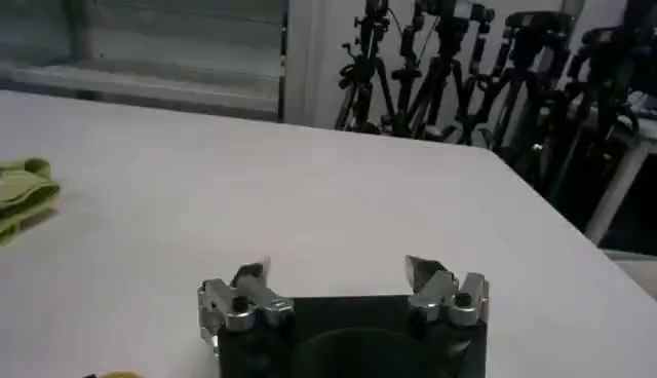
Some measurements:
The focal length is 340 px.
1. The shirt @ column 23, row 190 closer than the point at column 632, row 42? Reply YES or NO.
YES
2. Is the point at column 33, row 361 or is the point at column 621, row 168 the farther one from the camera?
point at column 621, row 168
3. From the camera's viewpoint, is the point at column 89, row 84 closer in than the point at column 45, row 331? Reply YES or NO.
NO
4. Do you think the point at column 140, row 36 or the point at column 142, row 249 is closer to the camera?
point at column 142, row 249
